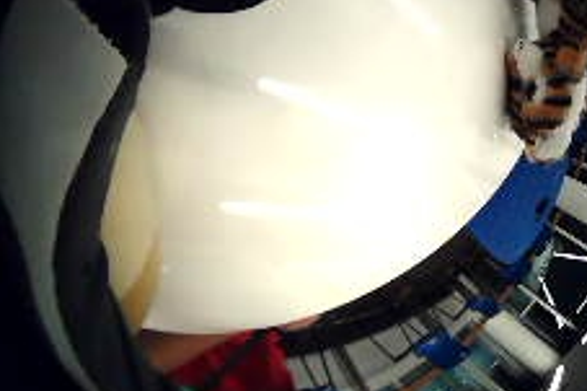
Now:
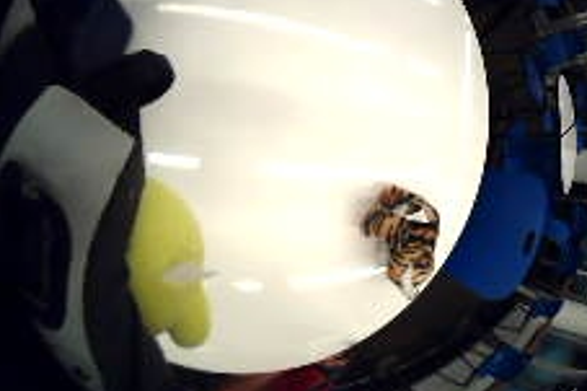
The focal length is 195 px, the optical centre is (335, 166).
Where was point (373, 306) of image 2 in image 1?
[471, 168]
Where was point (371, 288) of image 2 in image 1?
[488, 115]
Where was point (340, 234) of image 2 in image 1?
out of view
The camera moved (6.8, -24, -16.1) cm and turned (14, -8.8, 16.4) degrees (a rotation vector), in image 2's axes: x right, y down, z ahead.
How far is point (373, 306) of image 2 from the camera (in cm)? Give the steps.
Same point in image 1: (471, 168)
Lens distortion: too large to triangulate
Depth ≈ 28.3 cm
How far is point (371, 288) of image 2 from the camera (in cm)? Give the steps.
Same point in image 1: (488, 115)
Lens distortion: too large to triangulate
Depth ≈ 27.6 cm
